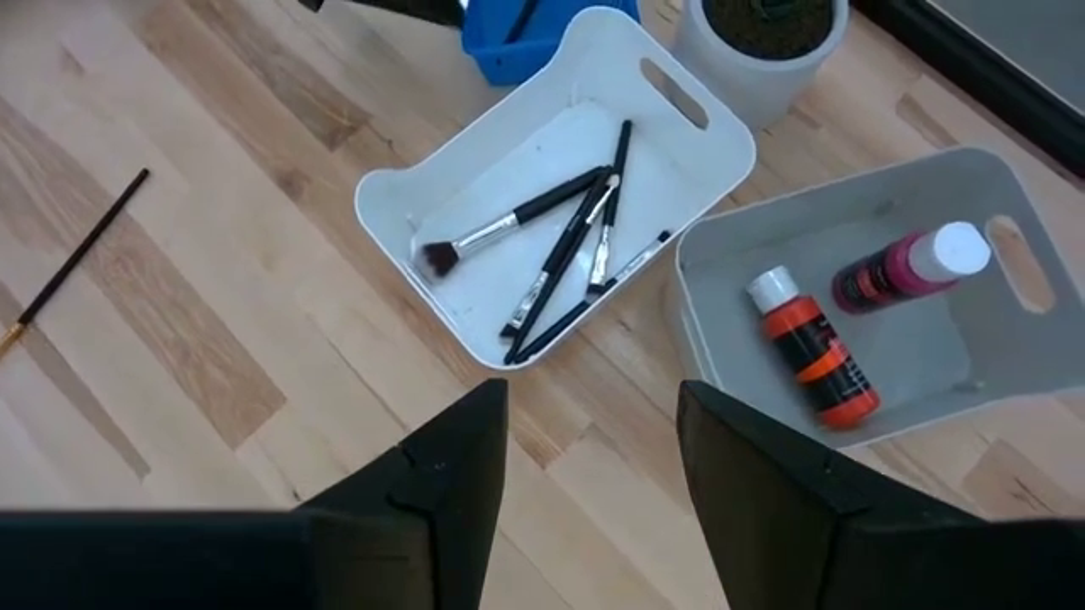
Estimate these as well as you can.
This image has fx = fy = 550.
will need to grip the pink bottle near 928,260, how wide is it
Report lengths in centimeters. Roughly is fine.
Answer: 3 centimeters.
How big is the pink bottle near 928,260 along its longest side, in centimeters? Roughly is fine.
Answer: 9 centimeters.
